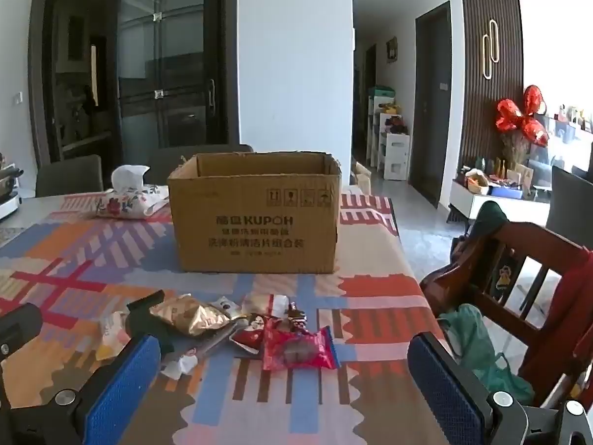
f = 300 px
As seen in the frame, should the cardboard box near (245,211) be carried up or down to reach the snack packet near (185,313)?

down

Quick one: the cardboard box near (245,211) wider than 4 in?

yep

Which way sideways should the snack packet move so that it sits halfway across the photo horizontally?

right

